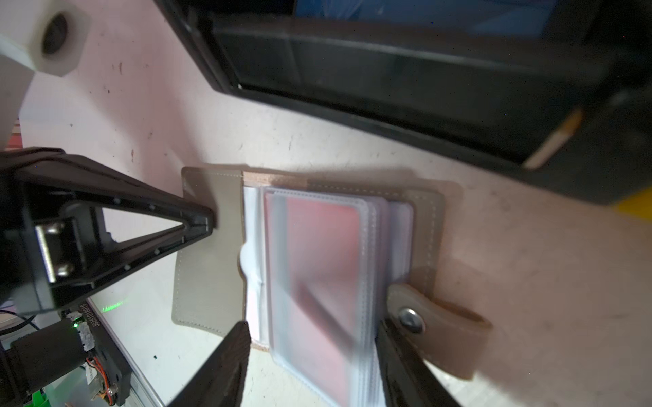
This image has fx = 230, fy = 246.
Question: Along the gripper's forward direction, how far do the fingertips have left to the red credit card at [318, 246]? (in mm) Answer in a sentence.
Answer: For the fingertips to be even with the red credit card at [318, 246], the arm must advance 19 millimeters.

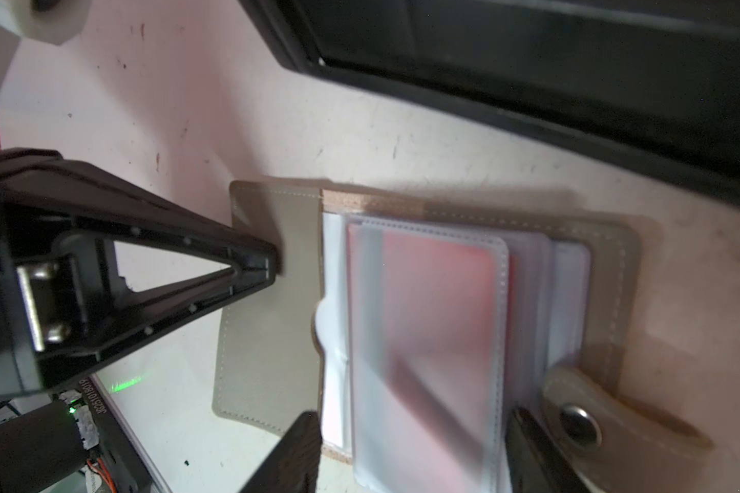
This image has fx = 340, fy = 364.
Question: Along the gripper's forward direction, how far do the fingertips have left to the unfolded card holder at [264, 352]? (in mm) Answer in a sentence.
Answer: For the fingertips to be even with the unfolded card holder at [264, 352], the arm must advance 59 millimeters.

